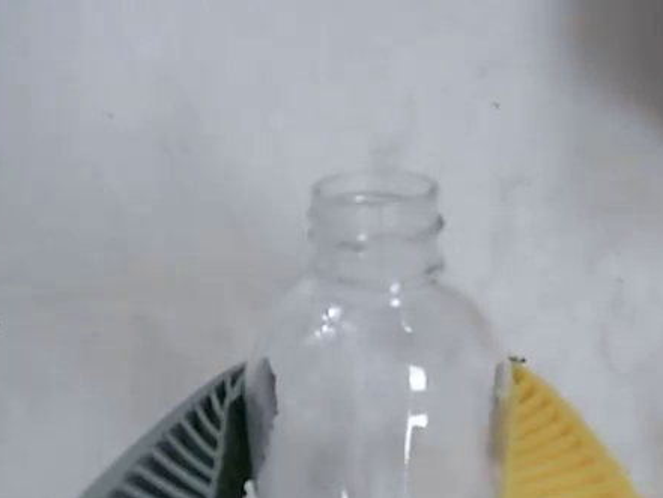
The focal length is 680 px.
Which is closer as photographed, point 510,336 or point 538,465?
point 538,465

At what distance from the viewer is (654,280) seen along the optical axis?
0.172m

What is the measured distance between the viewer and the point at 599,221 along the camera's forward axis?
17.5cm

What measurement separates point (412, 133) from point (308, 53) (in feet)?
0.120

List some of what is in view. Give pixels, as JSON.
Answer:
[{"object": "single bottle", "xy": [376, 441]}]

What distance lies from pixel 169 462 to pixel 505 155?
0.120 meters

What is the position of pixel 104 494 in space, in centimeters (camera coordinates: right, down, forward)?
(-3.1, 3.4, 9.3)

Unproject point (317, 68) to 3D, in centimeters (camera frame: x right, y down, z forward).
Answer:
(-0.4, -5.0, 19.0)

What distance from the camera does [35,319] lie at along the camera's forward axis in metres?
0.194

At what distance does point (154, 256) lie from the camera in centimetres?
19.1

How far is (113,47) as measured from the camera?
0.199m

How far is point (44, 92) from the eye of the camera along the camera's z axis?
20.0cm

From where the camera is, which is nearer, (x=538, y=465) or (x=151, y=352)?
(x=538, y=465)

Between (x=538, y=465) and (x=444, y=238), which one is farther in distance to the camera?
(x=444, y=238)

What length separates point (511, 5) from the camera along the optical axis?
7.23 inches

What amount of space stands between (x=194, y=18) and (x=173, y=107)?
0.026 metres

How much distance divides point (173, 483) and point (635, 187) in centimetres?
13.7

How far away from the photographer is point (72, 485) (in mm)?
189
